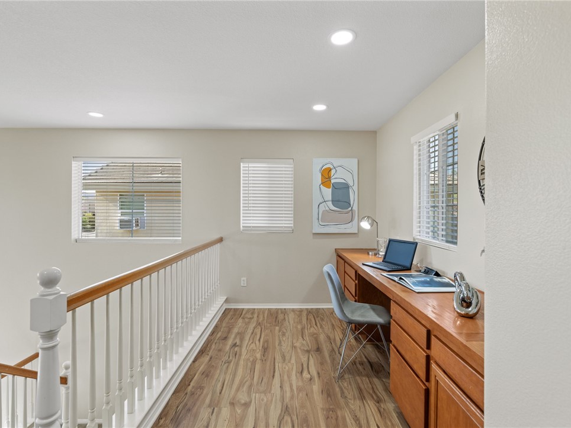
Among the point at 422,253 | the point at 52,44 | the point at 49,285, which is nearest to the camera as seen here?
the point at 49,285

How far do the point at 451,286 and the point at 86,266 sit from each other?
428cm

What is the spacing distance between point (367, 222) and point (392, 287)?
1556 millimetres

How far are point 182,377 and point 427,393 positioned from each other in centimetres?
173

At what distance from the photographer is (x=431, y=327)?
1.40 m

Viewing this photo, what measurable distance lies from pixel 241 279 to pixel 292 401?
2.12 metres

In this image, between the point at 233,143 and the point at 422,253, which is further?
the point at 233,143

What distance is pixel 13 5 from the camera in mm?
1623

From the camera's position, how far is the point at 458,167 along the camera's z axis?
213 cm

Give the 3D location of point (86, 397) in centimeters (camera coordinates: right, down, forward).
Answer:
(-246, 228, 361)

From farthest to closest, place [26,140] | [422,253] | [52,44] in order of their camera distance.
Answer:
1. [26,140]
2. [422,253]
3. [52,44]

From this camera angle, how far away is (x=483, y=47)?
186cm

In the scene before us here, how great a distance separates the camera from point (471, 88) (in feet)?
6.47

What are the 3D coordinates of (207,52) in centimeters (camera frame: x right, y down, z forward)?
(-55, -113, 204)

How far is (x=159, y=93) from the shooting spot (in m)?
2.74

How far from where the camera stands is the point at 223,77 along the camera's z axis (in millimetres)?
2422

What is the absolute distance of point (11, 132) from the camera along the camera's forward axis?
12.7ft

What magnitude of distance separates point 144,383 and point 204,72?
2.26 meters

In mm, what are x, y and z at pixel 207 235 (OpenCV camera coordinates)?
(-1061, 292, 3967)

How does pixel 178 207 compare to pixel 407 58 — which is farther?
pixel 178 207

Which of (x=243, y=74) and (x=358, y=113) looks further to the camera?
(x=358, y=113)

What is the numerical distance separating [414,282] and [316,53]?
5.74ft

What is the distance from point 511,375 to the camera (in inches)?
26.8
